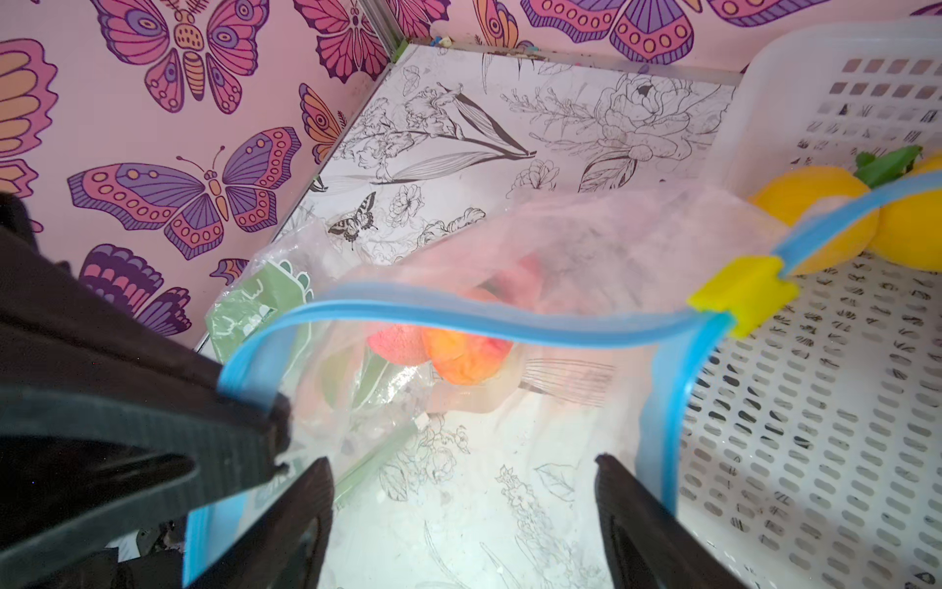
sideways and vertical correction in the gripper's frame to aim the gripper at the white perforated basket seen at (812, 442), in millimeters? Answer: right by 240 mm, then down by 103 mm
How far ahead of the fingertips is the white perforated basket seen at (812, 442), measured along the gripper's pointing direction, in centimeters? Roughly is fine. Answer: roughly 10 cm
